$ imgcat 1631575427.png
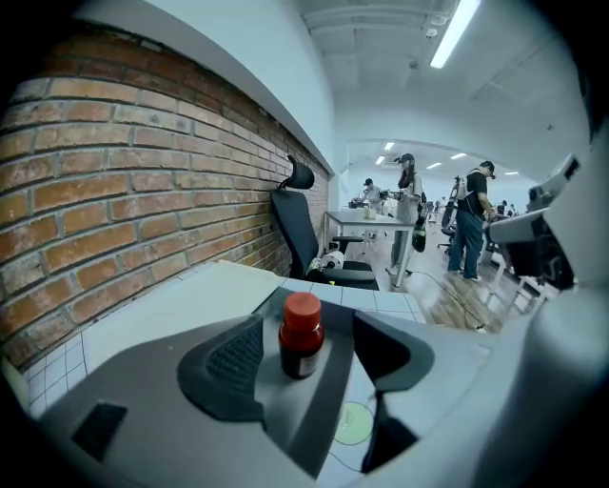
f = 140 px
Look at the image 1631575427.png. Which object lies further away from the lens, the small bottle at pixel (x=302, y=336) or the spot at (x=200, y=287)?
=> the spot at (x=200, y=287)
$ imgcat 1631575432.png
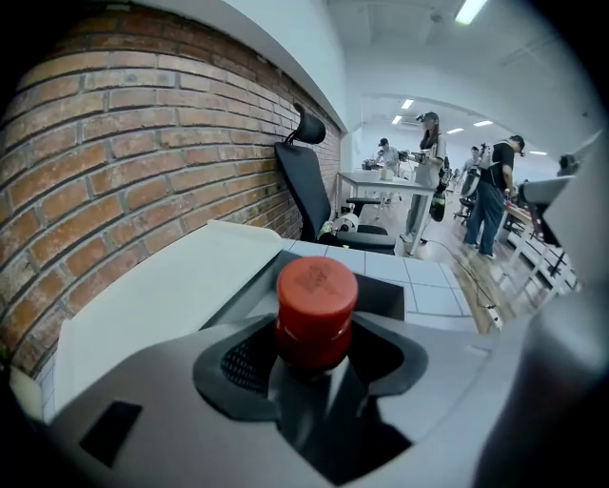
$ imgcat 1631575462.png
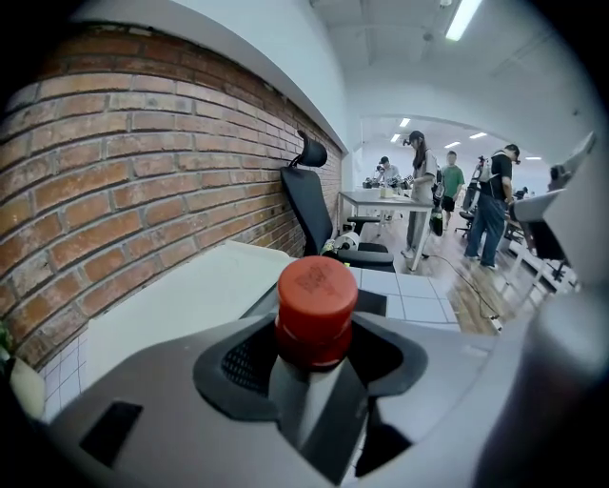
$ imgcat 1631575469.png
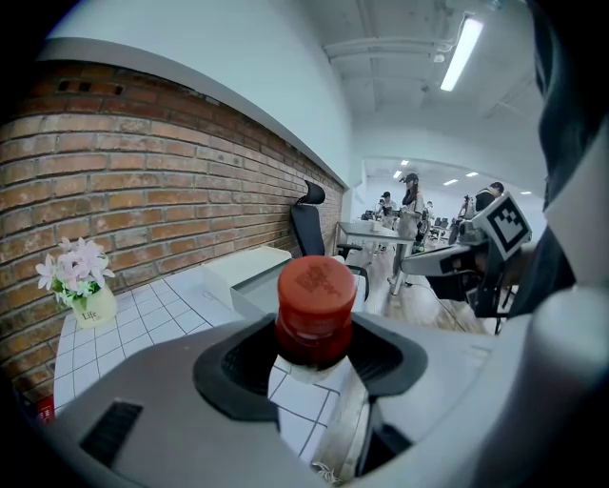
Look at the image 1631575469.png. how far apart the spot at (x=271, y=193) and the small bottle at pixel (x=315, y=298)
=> 93.0 cm
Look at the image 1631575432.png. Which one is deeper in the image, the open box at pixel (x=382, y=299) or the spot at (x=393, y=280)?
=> the spot at (x=393, y=280)
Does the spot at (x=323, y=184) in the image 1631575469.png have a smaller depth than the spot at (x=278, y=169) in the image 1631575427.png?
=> no
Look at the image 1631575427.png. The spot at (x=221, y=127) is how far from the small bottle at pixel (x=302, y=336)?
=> 68.5 cm
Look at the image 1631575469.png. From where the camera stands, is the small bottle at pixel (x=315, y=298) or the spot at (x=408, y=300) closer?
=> the small bottle at pixel (x=315, y=298)
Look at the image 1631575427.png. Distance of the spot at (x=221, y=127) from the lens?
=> 41.7 cm
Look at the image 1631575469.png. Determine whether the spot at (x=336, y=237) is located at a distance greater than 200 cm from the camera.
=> yes
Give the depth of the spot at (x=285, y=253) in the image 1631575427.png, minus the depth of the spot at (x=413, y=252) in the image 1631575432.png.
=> -37.2 cm
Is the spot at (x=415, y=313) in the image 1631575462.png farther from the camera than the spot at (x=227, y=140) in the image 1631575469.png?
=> no
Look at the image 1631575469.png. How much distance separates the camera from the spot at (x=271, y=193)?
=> 89.2 cm
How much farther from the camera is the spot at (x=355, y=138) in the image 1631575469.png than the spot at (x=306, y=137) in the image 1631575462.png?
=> 178.5 cm
